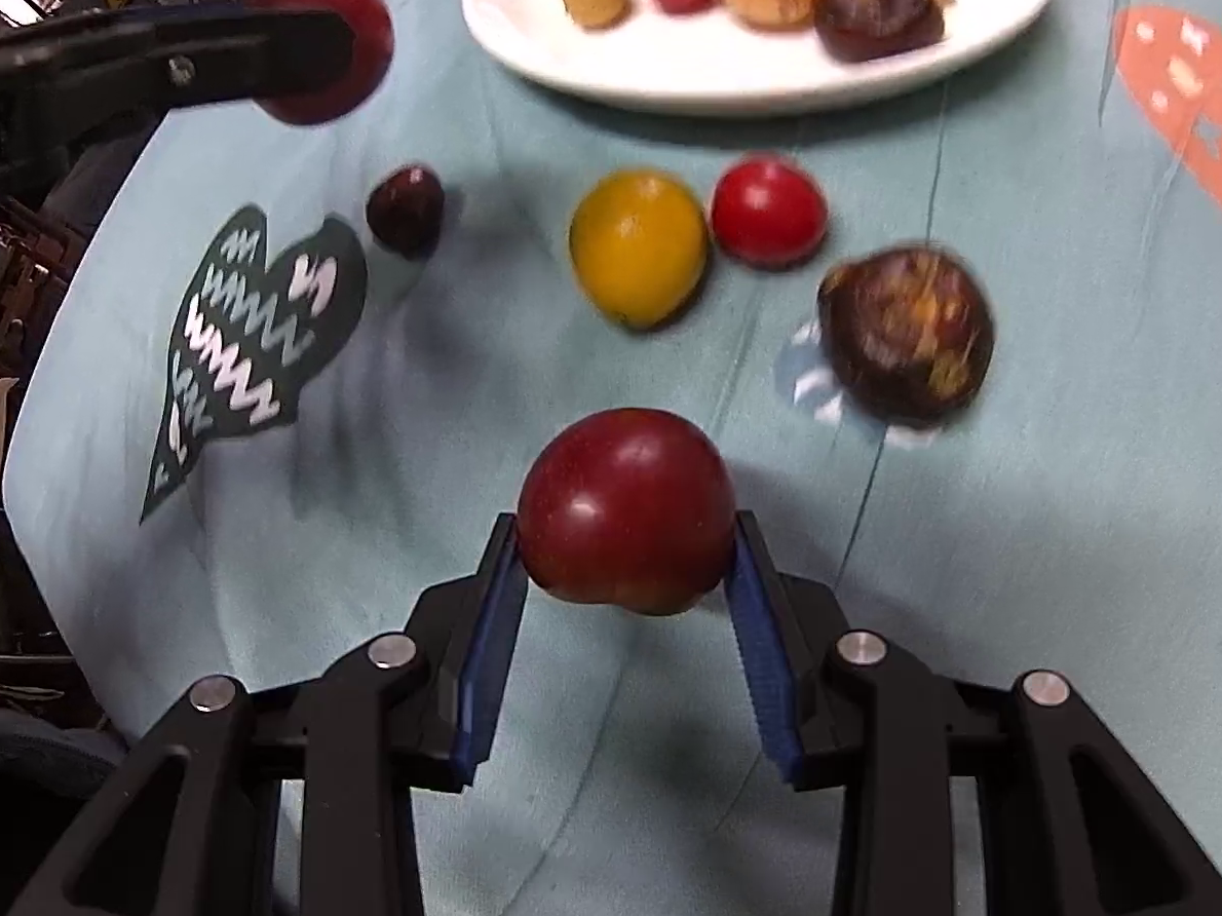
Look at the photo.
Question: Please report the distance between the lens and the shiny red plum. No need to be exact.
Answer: Its depth is about 4 inches.

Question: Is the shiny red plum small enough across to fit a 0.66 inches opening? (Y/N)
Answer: N

